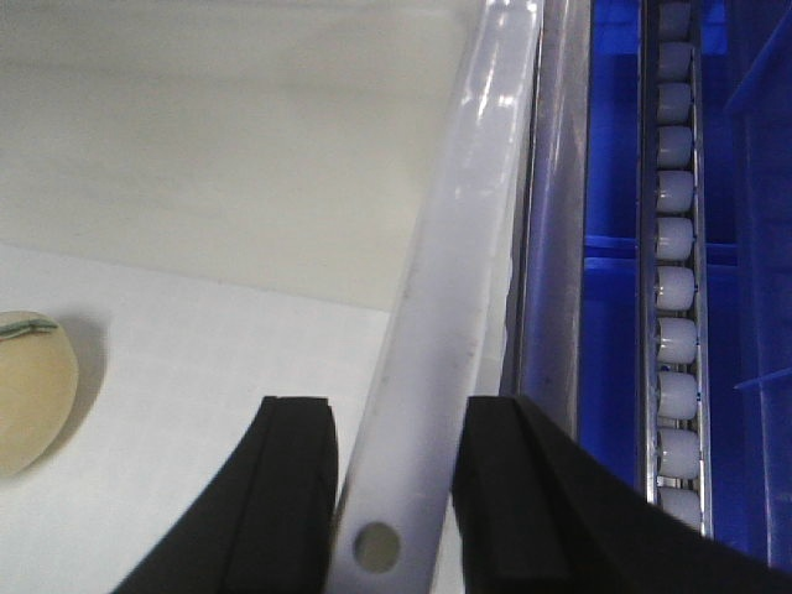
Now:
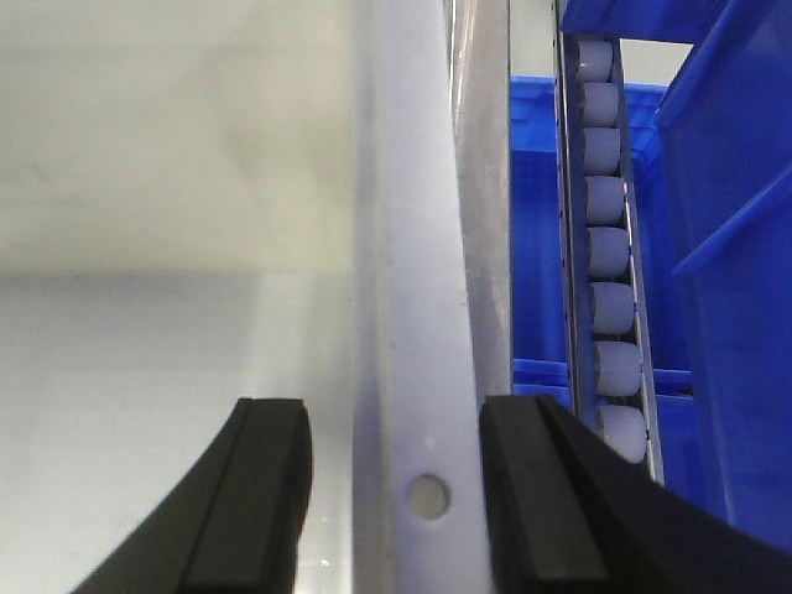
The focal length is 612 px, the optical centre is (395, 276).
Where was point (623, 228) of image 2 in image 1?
[686, 80]
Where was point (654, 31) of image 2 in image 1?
out of view
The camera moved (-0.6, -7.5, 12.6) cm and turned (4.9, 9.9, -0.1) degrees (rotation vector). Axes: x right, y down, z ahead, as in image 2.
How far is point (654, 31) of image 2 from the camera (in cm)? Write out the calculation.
In image 1: out of view, so can't triangulate
Estimated depth ≈ 41.3 cm
